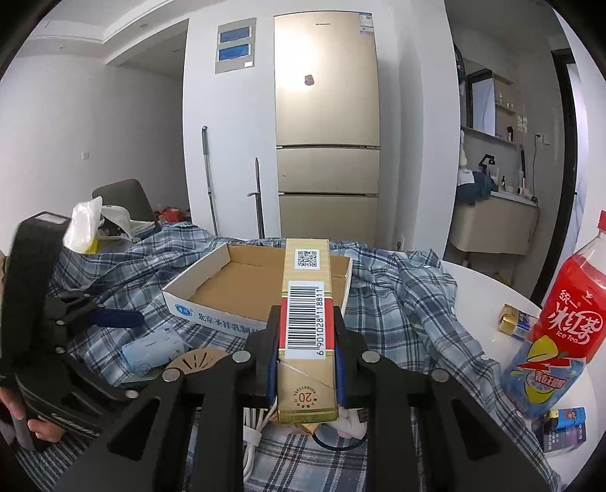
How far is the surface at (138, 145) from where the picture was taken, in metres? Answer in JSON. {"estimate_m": 2.23}
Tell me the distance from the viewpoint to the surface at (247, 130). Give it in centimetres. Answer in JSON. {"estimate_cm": 152}
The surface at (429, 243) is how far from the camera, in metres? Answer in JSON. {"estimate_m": 1.26}
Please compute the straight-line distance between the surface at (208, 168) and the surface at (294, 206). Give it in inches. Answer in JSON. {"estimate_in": 38}
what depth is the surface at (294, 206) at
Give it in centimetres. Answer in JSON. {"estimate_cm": 121}
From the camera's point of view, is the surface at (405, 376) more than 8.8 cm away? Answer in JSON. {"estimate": false}
